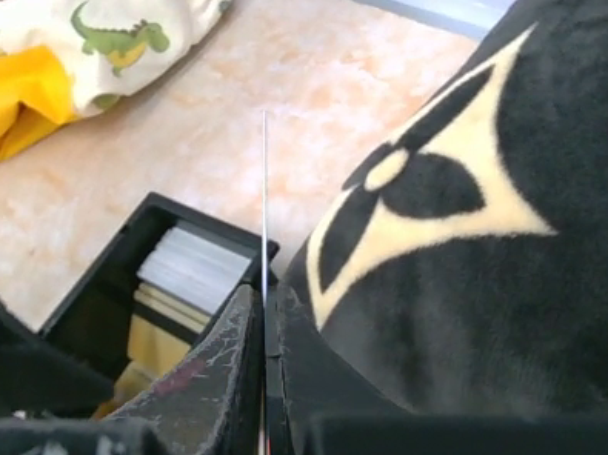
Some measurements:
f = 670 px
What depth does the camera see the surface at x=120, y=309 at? About 47.3 centimetres
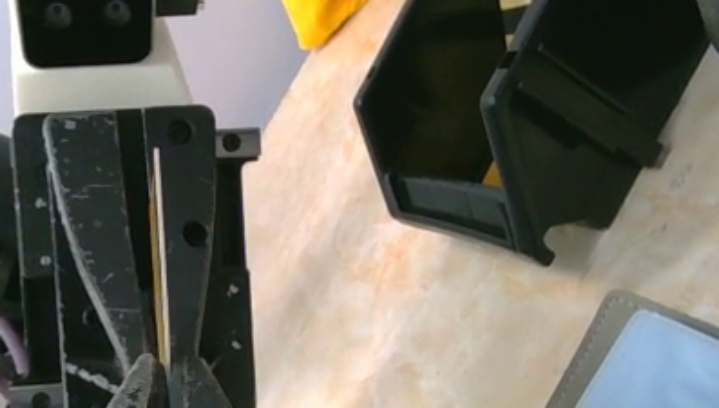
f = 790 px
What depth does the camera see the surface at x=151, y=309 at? About 20.1 centimetres
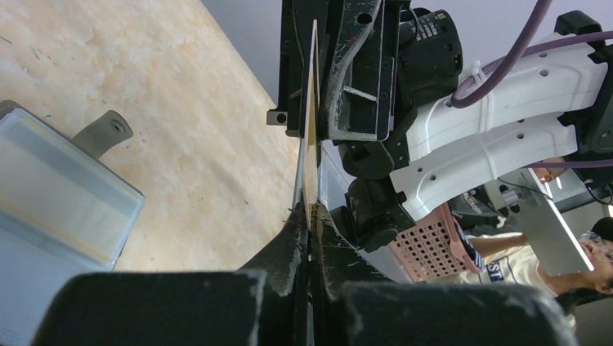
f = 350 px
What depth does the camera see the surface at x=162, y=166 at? About 31.3 centimetres
